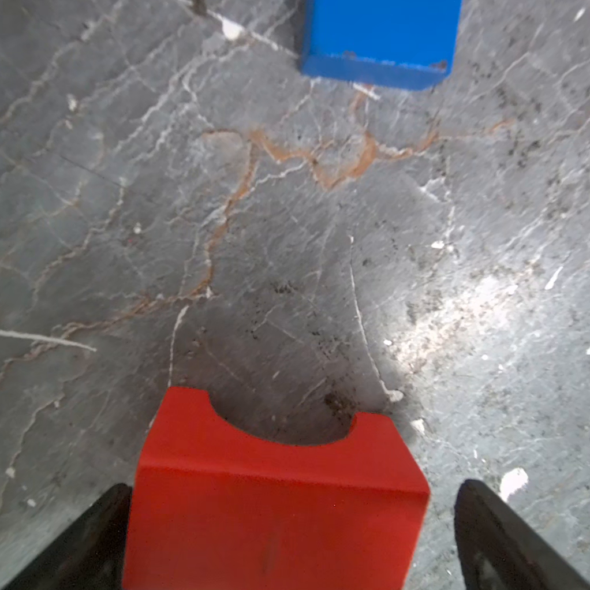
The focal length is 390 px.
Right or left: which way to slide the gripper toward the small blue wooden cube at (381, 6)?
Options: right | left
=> right
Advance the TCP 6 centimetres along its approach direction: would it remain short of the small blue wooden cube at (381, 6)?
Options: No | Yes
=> No
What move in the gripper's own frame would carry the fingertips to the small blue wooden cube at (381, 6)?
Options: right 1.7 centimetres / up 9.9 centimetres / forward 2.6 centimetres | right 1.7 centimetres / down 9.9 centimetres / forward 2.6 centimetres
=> right 1.7 centimetres / up 9.9 centimetres / forward 2.6 centimetres
